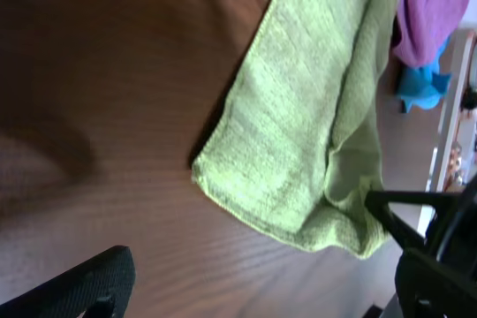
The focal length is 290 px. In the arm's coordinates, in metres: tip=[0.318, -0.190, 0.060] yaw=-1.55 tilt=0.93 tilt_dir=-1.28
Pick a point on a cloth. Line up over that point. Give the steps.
Cloth: pixel (288, 162)
Spot straight below the gripper: (141, 206)
Gap right in the picture ~ 0.117 m
Gap up in the picture ~ 0.001 m
Picture right, in the arm's axes = (cos(yaw), sin(yaw)) = (cos(-1.55), sin(-1.55)) = (0.021, -1.000)
Picture up, in the arm's axes = (-sin(yaw), cos(yaw)) = (1.000, 0.021)
Move = gap right * picture right + gap up * picture up = 0.117 * (0.021, -1.000) + 0.001 * (1.000, 0.021) = (0.003, -0.117) m
New position = tip + move = (0.318, -0.190) + (0.003, -0.117) = (0.321, -0.307) m
Length of the move = sqrt(0.003**2 + (-0.117)**2) = 0.117 m
Already lined up (within 0.02 m)? 0.117 >= 0.02, so no
